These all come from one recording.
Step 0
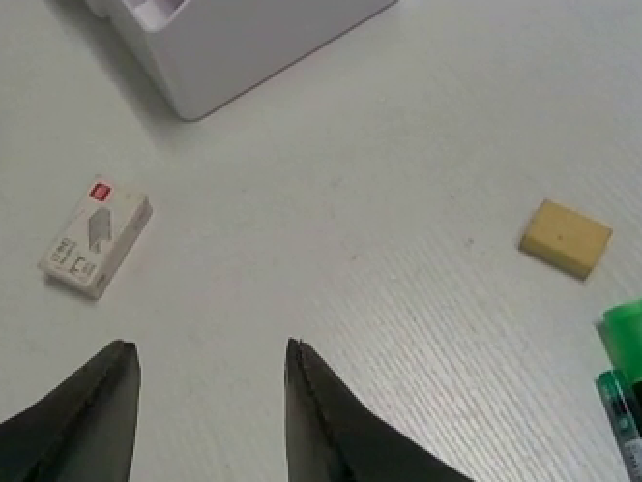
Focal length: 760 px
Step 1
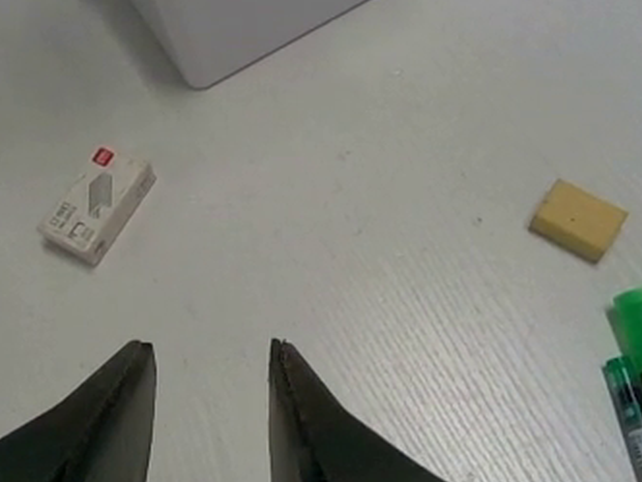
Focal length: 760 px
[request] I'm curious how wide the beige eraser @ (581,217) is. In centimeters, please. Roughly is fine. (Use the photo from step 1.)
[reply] 3 centimeters.
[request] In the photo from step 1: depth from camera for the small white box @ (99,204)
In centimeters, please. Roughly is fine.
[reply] 35 centimeters.
